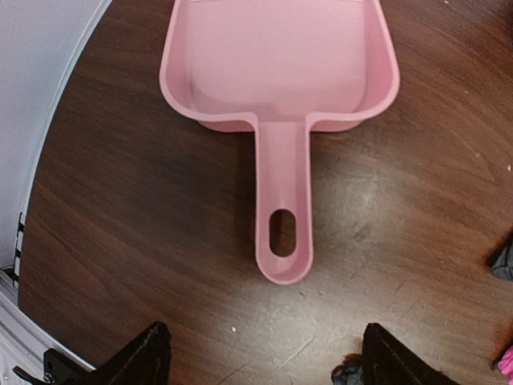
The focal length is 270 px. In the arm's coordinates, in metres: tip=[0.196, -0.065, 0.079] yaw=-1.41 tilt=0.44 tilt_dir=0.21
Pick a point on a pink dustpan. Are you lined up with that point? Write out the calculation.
Pink dustpan: pixel (282, 70)
Spot straight below the gripper: (268, 286)
Gap right in the picture ≈ 0.007 m
Gap up in the picture ≈ 0.139 m
Picture right, in the arm's axes = (cos(yaw), sin(yaw)) = (cos(-1.41), sin(-1.41)) = (0.160, -0.987)
Picture up, in the arm's axes = (-sin(yaw), cos(yaw)) = (0.987, 0.160)
Move = gap right * picture right + gap up * picture up = 0.007 * (0.160, -0.987) + 0.139 * (0.987, 0.160) = (0.138, 0.015) m
New position = tip + move = (0.196, -0.065) + (0.138, 0.015) = (0.334, -0.050) m
Distance to move = sqrt(0.138^2 + 0.015^2) = 0.139 m
Lined up (within 0.02 m)? 0.139 >= 0.02, so no
